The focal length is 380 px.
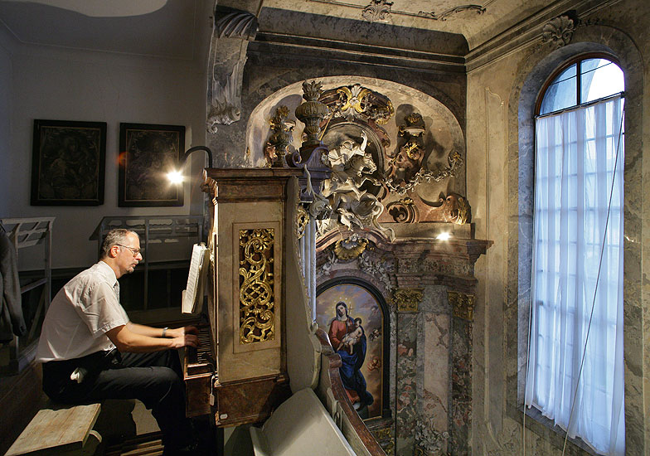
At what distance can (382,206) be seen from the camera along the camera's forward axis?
16.3 ft

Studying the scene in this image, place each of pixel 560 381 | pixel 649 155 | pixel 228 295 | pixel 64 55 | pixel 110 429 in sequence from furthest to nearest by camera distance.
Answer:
pixel 64 55, pixel 560 381, pixel 649 155, pixel 110 429, pixel 228 295

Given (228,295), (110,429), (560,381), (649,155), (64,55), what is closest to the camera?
(228,295)

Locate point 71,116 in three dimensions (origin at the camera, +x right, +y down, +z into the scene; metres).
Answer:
(-3.15, -1.39, 4.72)

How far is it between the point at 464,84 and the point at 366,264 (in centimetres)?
274

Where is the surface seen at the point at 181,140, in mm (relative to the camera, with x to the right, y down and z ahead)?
(-1947, -1191, 5168)

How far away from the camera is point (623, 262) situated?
328cm

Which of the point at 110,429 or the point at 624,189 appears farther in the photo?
the point at 624,189

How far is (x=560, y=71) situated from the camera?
159 inches

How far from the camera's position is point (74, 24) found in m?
4.19

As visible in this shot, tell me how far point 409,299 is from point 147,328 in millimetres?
3847

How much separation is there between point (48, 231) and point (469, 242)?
14.5ft

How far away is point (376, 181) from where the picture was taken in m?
5.21

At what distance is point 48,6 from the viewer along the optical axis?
3816mm

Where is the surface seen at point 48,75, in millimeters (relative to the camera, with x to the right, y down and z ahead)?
(-3369, -1864, 4625)

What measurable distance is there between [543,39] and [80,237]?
18.9ft

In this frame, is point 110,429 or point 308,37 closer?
point 110,429

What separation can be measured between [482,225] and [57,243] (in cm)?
528

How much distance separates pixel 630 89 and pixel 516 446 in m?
3.79

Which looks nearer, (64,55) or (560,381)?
(560,381)

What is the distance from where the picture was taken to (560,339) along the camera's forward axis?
3.90 metres

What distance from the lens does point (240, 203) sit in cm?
163

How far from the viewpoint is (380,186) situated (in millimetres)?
5254
